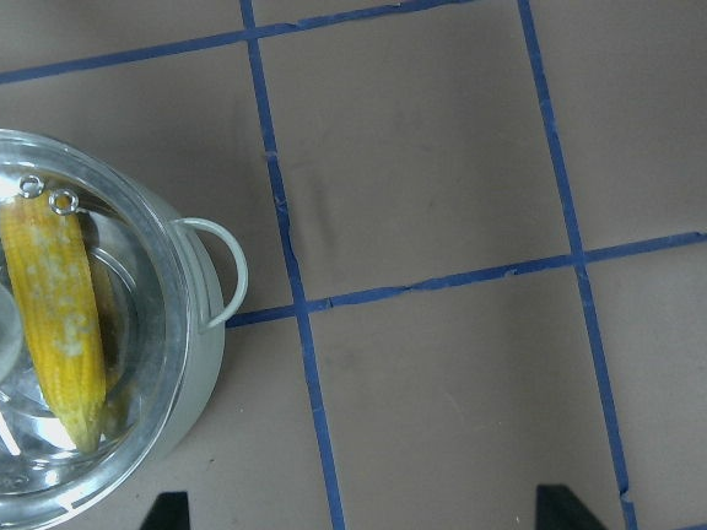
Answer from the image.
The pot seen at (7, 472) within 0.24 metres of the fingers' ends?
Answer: No
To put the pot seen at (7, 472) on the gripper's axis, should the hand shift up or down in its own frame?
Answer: Down
